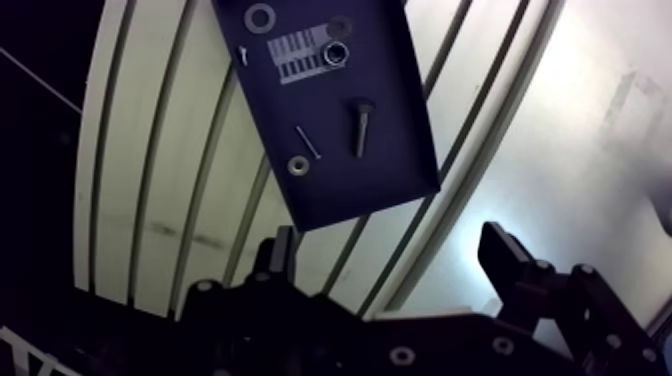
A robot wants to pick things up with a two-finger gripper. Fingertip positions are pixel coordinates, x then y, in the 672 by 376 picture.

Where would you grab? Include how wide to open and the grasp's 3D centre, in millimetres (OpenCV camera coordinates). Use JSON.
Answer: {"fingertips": [[309, 65], [358, 40]], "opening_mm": 41, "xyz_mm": [9, -104, 275]}

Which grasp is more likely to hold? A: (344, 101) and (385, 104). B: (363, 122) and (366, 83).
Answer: A

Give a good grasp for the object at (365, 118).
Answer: [[324, 118], [398, 128]]

